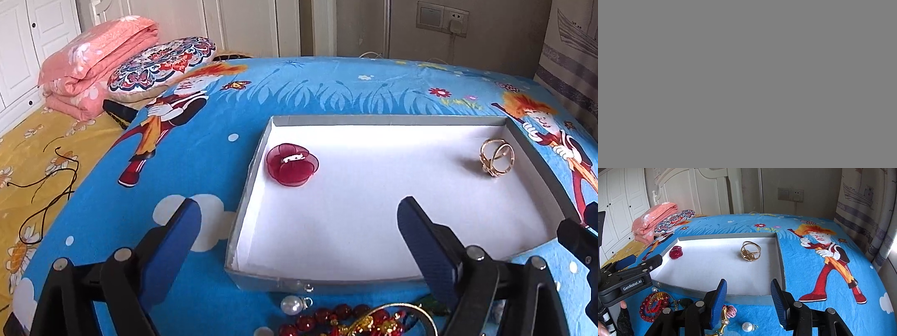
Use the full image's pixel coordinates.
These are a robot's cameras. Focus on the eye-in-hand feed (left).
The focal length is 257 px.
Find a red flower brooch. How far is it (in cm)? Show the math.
Position in the image: (292, 164)
Edges: (274, 180), (304, 148)
Size in the image = √((304 − 274)² + (180 − 148)²) = 44 px
Actual size ≈ 4.0 cm
Depth = focal length × actual size / size in the image = 257 × 4.0 / 44 = 23.4 cm
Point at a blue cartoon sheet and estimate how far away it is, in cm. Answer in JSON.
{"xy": [226, 124], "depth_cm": 31.3}
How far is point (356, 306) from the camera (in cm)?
12.5
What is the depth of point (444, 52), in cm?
71.1
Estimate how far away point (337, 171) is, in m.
0.230
